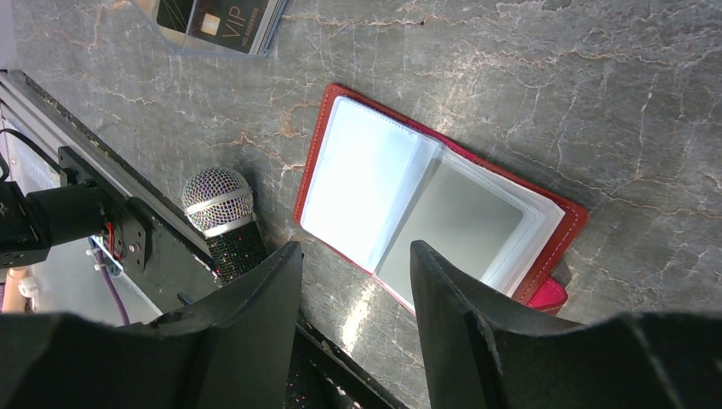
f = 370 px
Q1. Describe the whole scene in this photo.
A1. A red card holder with clear plastic sleeves lies open on a grey, cracked-stone-patterned surface, with two black gripper fingers in the foreground. A microphone with a silver mesh head is to the left, near a dark edge with some black equipment and cables. At the top, a clear plastic container holds dark cards, one of them marked VIP.

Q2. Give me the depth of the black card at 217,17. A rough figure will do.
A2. 239mm

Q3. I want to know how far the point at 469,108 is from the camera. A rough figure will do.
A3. 187mm

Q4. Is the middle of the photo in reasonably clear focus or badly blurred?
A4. Reasonably clear focus

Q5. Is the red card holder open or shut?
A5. The red card holder is lying open.

